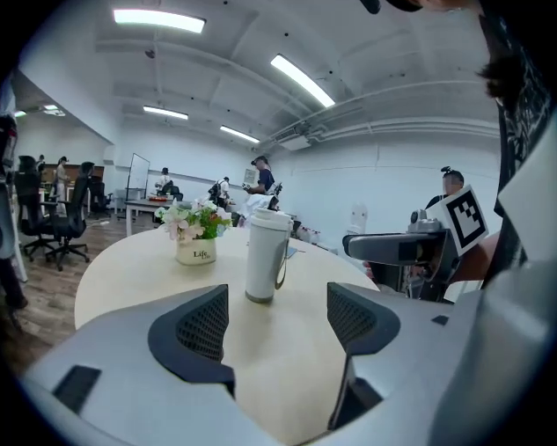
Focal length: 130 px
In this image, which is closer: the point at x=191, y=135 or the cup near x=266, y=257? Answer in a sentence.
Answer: The nearer one is the cup near x=266, y=257.
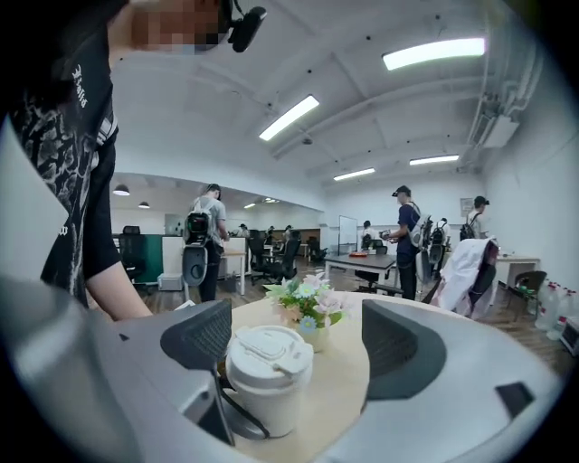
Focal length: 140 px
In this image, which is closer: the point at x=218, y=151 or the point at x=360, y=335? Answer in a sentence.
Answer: The nearer one is the point at x=360, y=335.
